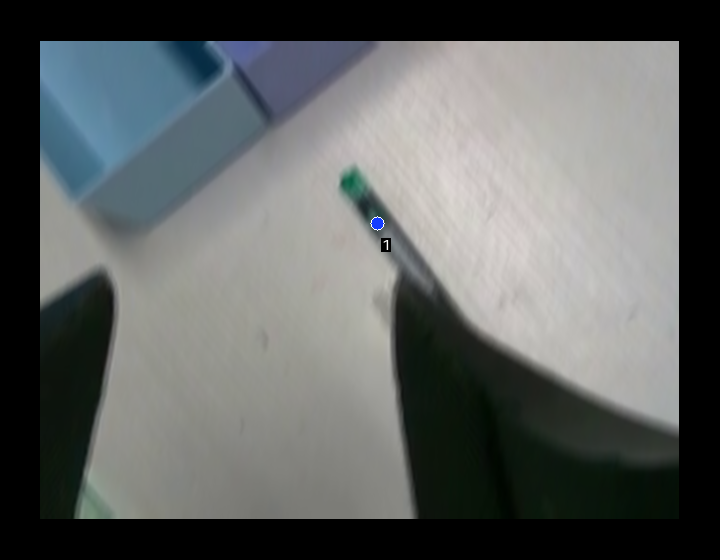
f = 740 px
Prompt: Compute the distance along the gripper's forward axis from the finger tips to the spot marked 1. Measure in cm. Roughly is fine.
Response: 10 centimetres

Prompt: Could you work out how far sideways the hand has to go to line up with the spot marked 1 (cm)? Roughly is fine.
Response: right 4 centimetres

